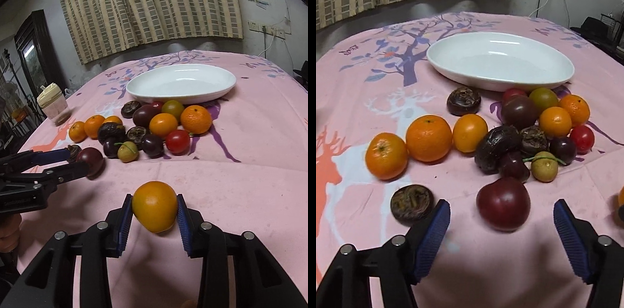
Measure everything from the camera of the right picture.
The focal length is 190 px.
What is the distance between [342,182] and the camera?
0.167m

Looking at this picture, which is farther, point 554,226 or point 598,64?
point 598,64

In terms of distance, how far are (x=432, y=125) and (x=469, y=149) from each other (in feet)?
0.133

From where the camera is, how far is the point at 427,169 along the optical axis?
17.9 centimetres

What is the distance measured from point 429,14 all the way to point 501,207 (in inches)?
46.52

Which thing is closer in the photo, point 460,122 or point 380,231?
point 380,231

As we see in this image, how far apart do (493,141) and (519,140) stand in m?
0.026

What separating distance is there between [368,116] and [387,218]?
0.492ft

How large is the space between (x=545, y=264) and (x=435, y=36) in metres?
0.532

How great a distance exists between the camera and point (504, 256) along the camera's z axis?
12.5cm

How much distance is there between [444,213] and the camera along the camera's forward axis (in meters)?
0.110

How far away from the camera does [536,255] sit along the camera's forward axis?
12.3cm

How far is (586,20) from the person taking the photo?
2.946 ft

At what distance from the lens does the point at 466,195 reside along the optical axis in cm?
16.0

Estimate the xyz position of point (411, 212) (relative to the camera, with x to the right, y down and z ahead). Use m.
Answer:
(-0.045, 0.043, 0.135)

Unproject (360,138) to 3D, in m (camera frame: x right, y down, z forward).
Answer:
(-0.135, -0.019, 0.206)

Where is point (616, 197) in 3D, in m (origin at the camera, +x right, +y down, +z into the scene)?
(0.145, 0.044, 0.146)

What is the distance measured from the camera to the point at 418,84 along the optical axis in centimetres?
27.3

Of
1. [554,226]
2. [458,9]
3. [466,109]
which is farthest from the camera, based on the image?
[458,9]

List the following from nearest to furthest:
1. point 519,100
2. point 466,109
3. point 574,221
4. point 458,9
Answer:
point 574,221, point 519,100, point 466,109, point 458,9

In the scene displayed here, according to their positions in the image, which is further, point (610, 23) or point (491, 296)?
point (610, 23)

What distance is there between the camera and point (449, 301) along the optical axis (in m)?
0.104

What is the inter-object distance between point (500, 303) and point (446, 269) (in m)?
0.046
